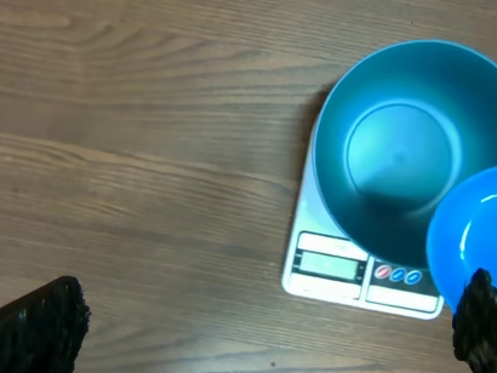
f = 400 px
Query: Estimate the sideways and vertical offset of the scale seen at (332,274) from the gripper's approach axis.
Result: right by 5.0 centimetres and down by 18.1 centimetres
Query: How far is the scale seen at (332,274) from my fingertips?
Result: ~28.2 centimetres
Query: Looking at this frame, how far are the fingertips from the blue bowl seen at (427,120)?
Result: ~29.2 centimetres
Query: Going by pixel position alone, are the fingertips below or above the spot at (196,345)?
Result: above
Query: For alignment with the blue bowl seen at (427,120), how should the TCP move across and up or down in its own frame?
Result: right by 13.0 centimetres and down by 4.7 centimetres
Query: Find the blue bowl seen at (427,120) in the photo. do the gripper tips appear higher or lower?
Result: lower
